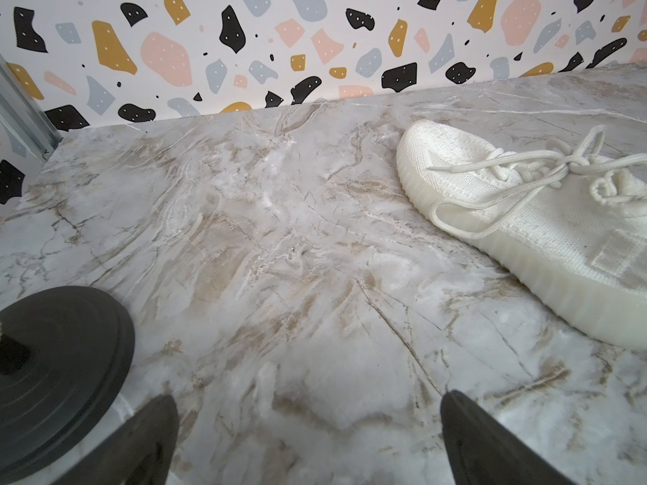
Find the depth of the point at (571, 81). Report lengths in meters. Maybe 0.432 meters.
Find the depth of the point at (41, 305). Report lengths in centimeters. 17.7 centimeters.
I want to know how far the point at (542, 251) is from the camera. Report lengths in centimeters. The camera is 18.8 centimeters from the point at (542, 251).
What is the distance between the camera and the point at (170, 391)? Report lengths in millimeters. About 160 millimeters from the camera.
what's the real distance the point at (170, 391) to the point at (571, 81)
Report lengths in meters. Just about 0.615 meters.
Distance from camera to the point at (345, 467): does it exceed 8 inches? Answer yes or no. no
